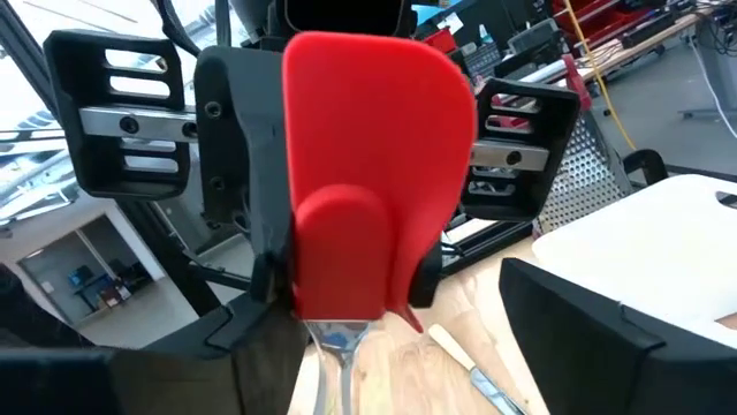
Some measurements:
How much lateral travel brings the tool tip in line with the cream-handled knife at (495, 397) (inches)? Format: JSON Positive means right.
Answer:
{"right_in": 4.7}
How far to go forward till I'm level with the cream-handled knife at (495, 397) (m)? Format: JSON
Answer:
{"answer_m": 0.197}
